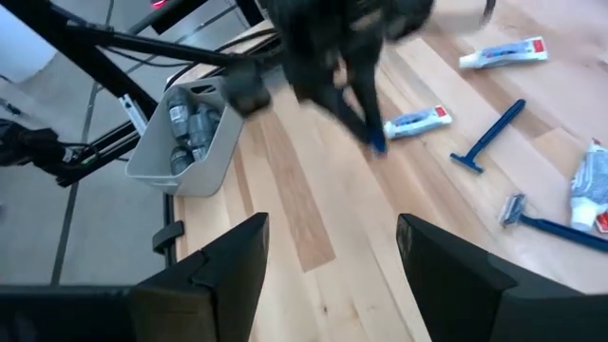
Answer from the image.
**Question:** What's the lateral misalignment of the white lid at pixel (583,212) relative to the jaws?
**Answer:** Should be 25.6 cm to the right.

**Question:** Please estimate the fingertips' distance from the blue razor at pixel (467,161).
**Answer:** It's 31.9 cm.

**Question:** What is the depth gap between the gripper fingertips and the white lid at pixel (583,212), along the approach direction only?
**Answer:** About 16.5 cm.

